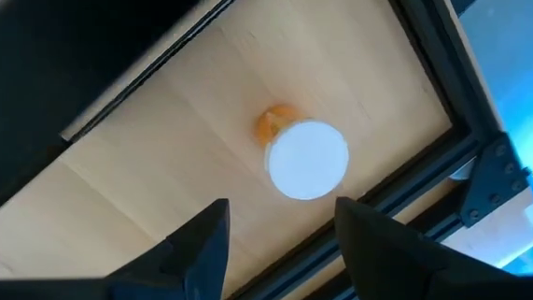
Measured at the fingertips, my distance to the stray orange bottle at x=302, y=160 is 5 cm.
